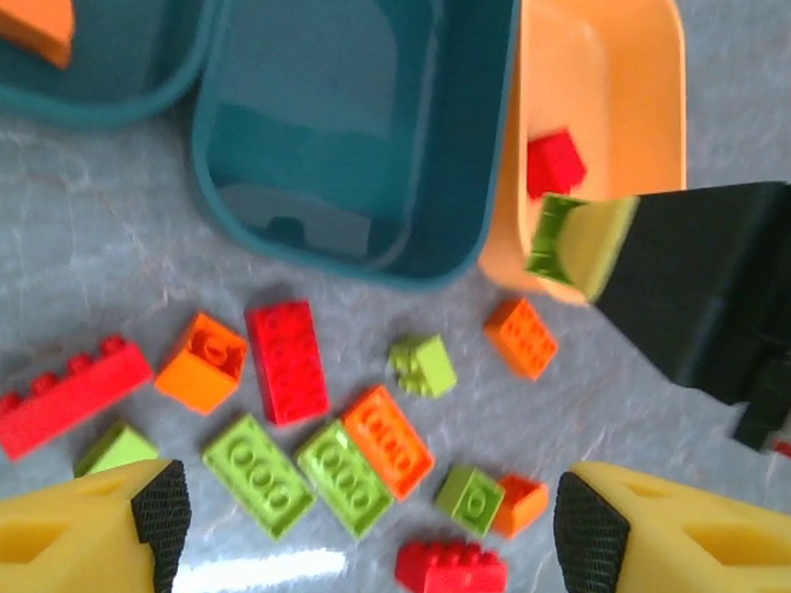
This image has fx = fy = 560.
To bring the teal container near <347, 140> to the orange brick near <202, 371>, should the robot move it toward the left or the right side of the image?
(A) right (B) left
B

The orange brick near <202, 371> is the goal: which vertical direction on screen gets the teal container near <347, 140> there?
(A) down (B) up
A

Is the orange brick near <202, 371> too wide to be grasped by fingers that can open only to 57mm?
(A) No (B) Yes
A

